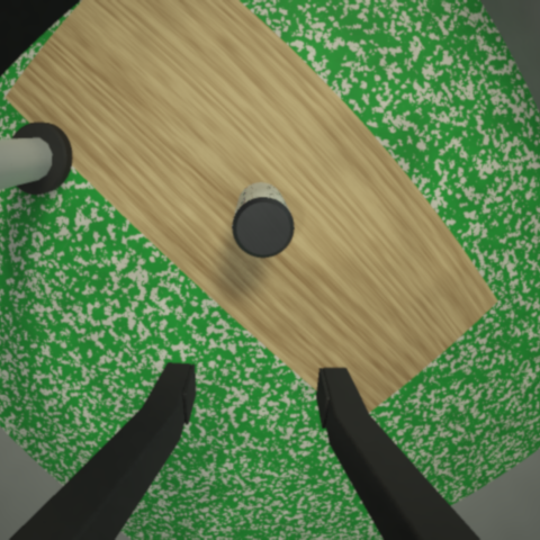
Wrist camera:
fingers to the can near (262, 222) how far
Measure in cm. 21.9 cm from the fingertips.
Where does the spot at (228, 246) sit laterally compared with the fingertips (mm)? 39 mm to the left or so.
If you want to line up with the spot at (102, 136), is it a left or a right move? Going by the photo, left.
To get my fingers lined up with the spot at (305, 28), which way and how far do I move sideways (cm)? About 5.0 cm to the right, I think.
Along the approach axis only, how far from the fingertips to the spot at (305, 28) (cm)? Around 35.2 cm forward.
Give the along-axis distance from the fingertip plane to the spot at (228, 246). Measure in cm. Estimated 35.3 cm.
